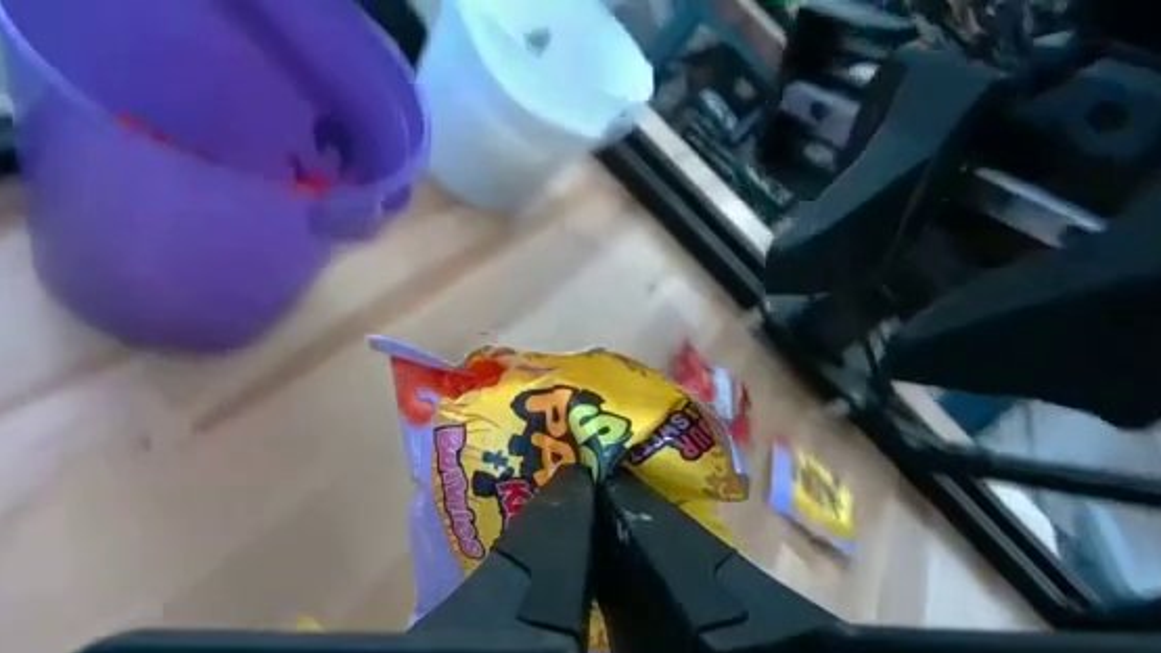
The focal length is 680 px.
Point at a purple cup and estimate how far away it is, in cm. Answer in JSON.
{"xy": [180, 118], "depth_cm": 30.9}
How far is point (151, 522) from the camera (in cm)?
24.5
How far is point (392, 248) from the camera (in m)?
0.394
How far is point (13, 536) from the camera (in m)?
0.219
